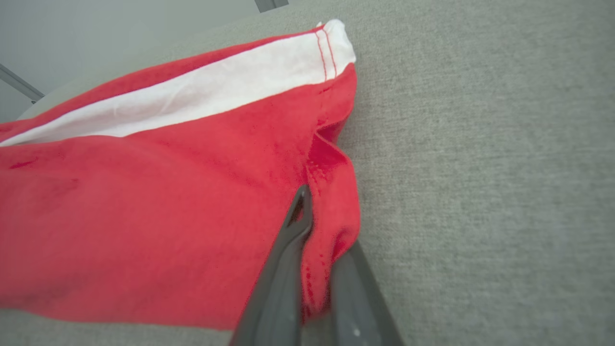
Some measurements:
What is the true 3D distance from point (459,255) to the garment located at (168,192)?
Approximately 130 millimeters.

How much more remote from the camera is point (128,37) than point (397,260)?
Something like 538 millimeters.

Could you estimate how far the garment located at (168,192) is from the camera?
Close to 120 millimeters.

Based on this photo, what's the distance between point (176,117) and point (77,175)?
~74 millimeters

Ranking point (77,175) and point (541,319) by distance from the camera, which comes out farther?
Point (77,175) is deeper.

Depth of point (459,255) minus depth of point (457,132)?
My estimate is -22 millimeters.

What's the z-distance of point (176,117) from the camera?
It's roughly 148 millimeters from the lens.

